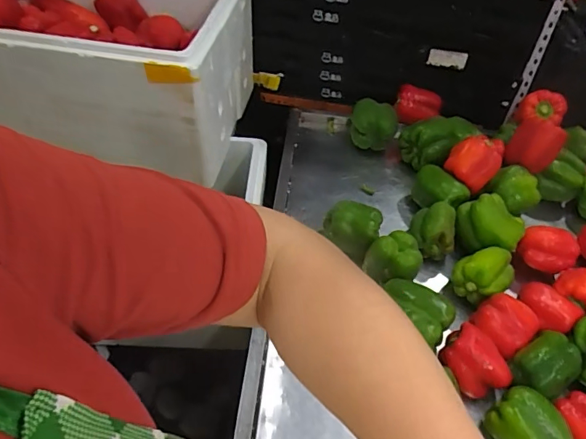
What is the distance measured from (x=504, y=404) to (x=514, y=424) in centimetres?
2.9

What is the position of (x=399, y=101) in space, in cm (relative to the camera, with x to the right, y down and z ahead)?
(23.5, -26.0, 99.8)

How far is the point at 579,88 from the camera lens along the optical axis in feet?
3.069

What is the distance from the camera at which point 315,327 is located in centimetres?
27.4

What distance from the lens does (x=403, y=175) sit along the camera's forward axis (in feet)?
3.244

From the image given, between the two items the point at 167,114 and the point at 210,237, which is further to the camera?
the point at 167,114

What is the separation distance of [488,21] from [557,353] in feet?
2.098

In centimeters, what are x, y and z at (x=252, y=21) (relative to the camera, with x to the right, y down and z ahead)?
(-8.4, -42.5, 99.5)

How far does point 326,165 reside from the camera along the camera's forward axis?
97.6 cm

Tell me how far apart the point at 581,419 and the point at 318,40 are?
2.805 ft

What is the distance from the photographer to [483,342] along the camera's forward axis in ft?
1.979

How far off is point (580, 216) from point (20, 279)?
973 millimetres

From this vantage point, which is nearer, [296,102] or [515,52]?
[515,52]

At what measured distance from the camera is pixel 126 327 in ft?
0.845

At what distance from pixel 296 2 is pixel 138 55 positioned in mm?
468

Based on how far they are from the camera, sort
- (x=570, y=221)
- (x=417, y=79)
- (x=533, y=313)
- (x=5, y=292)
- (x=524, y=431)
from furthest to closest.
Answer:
(x=417, y=79)
(x=570, y=221)
(x=533, y=313)
(x=524, y=431)
(x=5, y=292)

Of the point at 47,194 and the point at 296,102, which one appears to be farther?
the point at 296,102

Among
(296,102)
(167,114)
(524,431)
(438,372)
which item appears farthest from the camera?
(296,102)

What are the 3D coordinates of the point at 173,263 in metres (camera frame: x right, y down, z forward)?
(-0.063, 0.023, 0.244)

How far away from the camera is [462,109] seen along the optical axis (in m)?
1.046

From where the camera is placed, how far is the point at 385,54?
3.253ft

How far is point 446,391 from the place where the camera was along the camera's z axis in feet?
0.799

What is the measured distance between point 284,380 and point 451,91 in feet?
2.431
